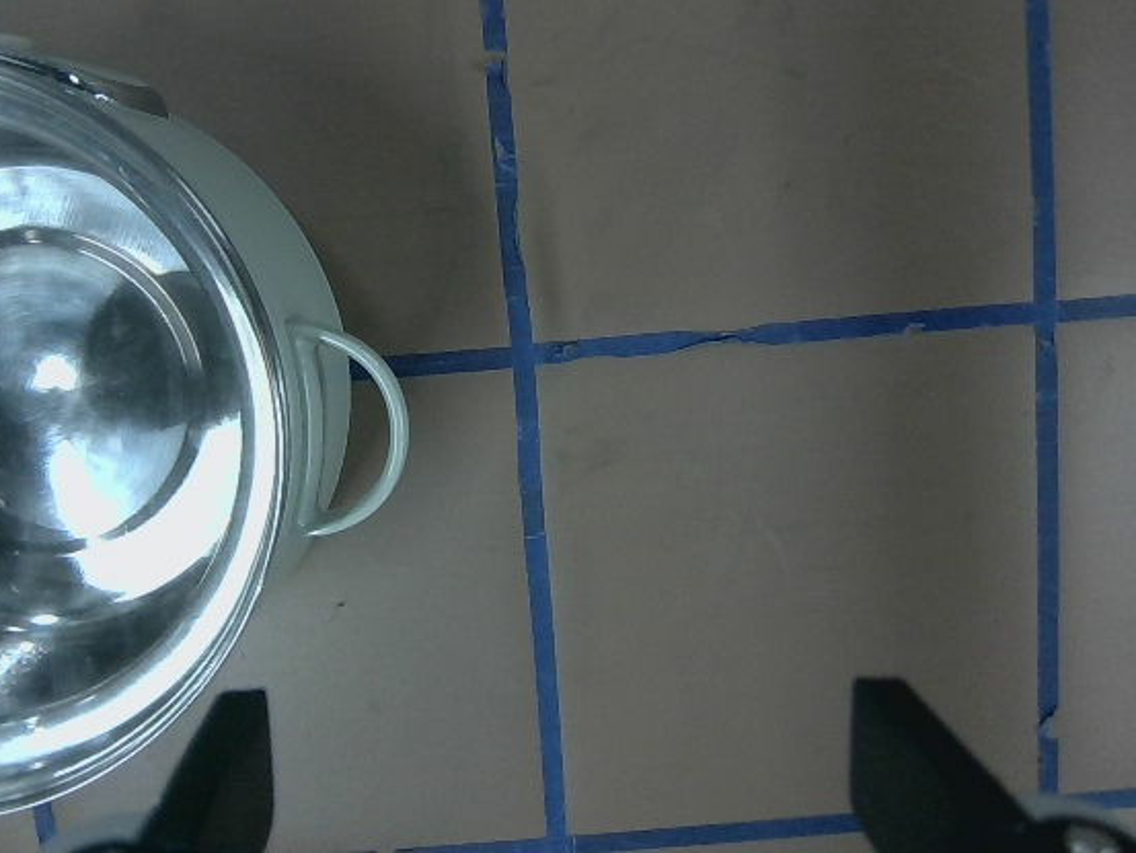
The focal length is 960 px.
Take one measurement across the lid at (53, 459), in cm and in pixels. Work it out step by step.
Real span ≈ 23.1 cm
Opposite edges: (53, 81), (53, 796)
Span in the image = 796 - 81 = 715 px
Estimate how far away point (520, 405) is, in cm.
43.3
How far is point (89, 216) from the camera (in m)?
0.37
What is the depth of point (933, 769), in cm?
11.6
